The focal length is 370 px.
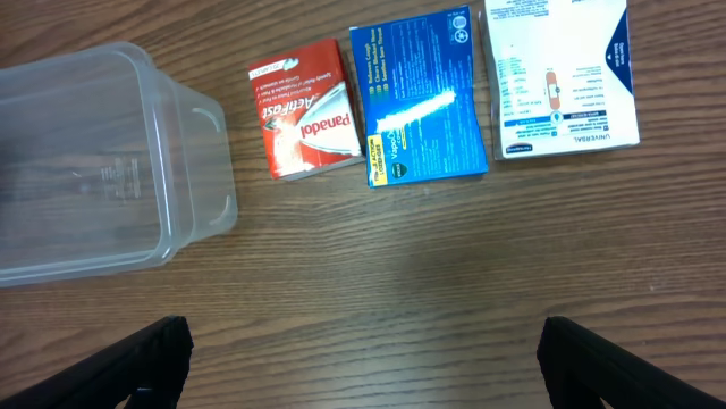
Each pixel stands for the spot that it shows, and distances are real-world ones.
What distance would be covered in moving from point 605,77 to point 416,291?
189 mm

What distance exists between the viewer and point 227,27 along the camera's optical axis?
306 mm

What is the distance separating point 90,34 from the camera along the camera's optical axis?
13.04 inches

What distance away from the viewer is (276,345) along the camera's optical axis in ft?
1.019

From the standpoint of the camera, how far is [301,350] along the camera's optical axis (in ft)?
1.005

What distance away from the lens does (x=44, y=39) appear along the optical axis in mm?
341

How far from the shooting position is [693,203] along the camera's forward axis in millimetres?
247

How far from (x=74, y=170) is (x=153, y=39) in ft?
0.472

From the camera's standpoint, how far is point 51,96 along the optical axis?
0.267m

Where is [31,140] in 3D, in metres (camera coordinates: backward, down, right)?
(-0.348, -0.060, -0.313)

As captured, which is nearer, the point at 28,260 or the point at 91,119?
the point at 91,119

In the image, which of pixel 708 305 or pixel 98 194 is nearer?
pixel 708 305

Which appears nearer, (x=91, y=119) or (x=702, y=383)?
(x=702, y=383)

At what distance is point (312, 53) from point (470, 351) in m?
0.250

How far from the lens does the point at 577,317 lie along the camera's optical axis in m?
0.264

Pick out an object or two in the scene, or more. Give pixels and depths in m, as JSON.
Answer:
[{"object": "blue box", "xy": [419, 97], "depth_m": 0.247}, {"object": "container", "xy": [102, 170], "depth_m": 0.334}, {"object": "white box", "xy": [558, 74], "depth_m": 0.224}, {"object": "red Panadol box", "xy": [303, 108], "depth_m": 0.265}]

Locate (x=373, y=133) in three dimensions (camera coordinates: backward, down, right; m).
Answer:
(-0.254, -0.048, 0.010)

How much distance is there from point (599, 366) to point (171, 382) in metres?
0.094
